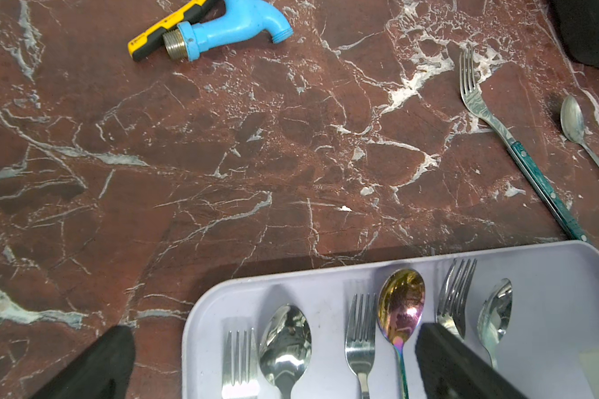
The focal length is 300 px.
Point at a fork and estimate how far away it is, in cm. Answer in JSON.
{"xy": [241, 387], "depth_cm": 19.9}
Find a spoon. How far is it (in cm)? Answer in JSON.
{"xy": [570, 111], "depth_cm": 31.9}
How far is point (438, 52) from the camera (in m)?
0.319
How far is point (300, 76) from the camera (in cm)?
27.6
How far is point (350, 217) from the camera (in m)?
0.251
